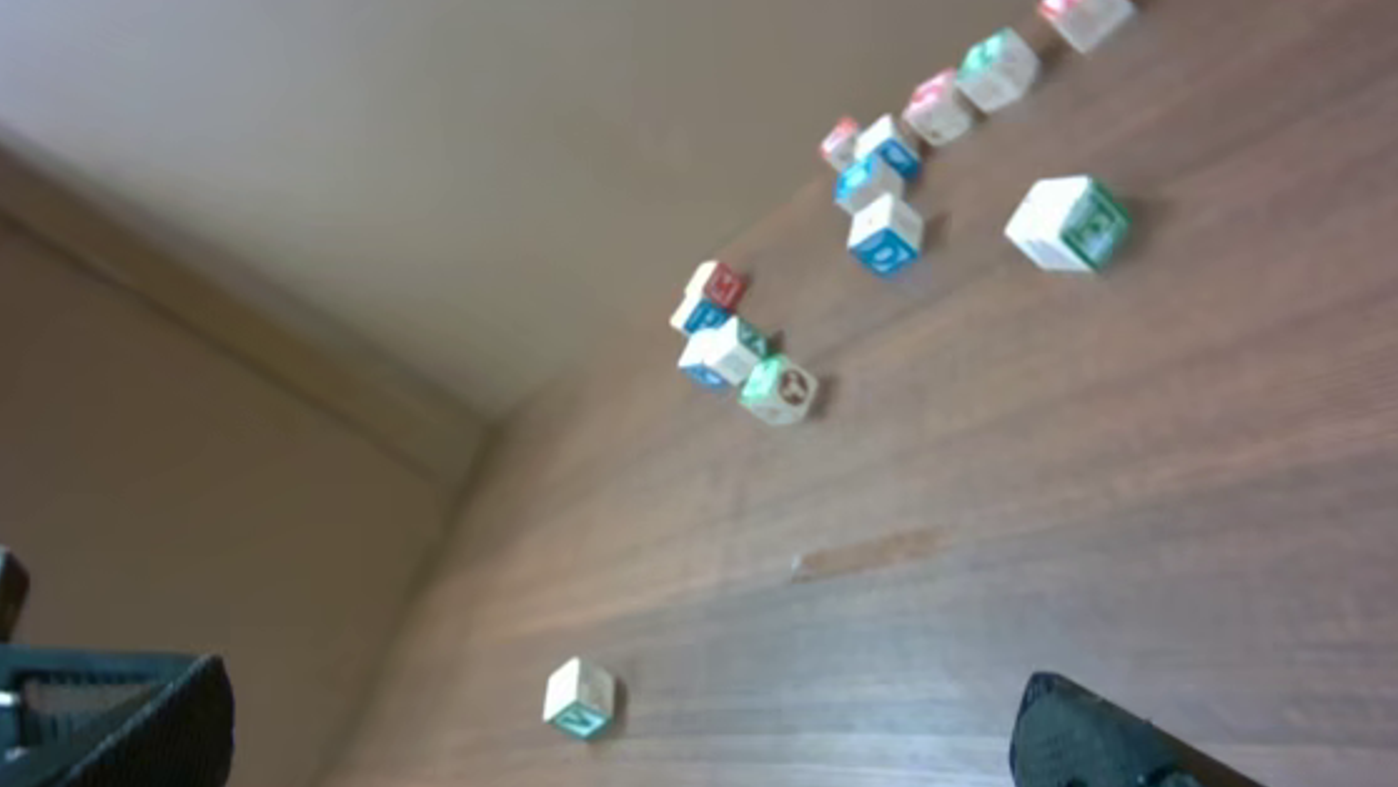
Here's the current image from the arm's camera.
Q1. The pale cube at (x=1000, y=66) stays where it is. Does the bird-marked cube at (x=777, y=389) need to be moved left or right to reach it?
A1. Right.

Q2. Is the bird-marked cube at (x=777, y=389) thinner than 10 cm in width? Reply YES or NO.
A2. YES.

Q3. Relative to the photo, should the pale cube at (x=1000, y=66) be pushed down or up so it arrives at the bird-marked cube at (x=777, y=389)?
A3. Down.

